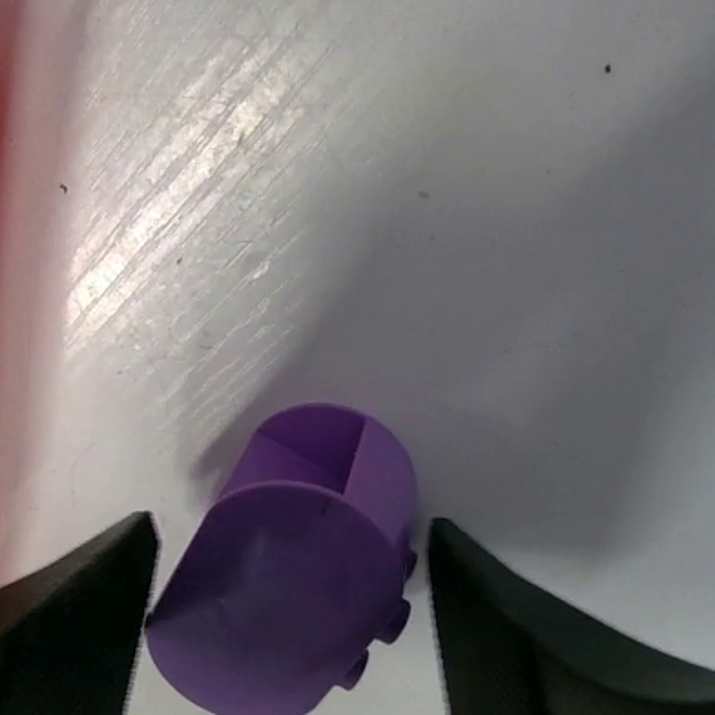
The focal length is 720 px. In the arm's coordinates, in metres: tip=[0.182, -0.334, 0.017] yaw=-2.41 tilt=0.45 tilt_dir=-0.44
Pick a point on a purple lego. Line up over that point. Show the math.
Purple lego: pixel (279, 593)
Where the gripper would land: (288, 526)
Error right in the picture ≈ 0.004 m
Error up in the picture ≈ 0.003 m
Picture right, in the arm's axes = (cos(yaw), sin(yaw)) = (cos(-2.41), sin(-2.41)) = (-0.744, -0.668)
Picture up, in the arm's axes = (-sin(yaw), cos(yaw)) = (0.668, -0.744)
Move = error right × picture right + error up × picture up = 0.004 × (-0.744, -0.668) + 0.003 × (0.668, -0.744) = (-0.001, -0.005) m
Goal = tip + move = (0.182, -0.334) + (-0.001, -0.005) = (0.181, -0.339) m
Distance to move = √((-0.001)² + (-0.005)²) = 0.005 m
Lined up before moving (within 0.02 m)? 0.005 < 0.02, so yes
